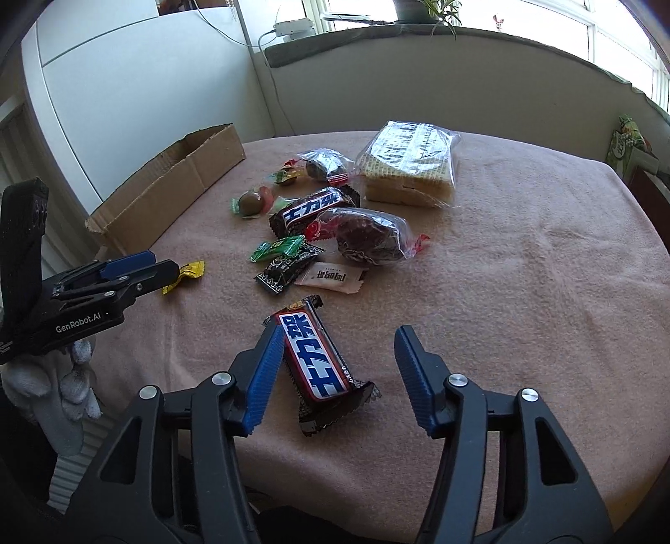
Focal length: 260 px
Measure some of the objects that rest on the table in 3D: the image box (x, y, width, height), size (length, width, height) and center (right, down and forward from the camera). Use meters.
brown snack in clear wrapper: [305, 208, 124, 57]; [0.074, 0.024, 0.034]; [0.021, -0.017, 0.165] m

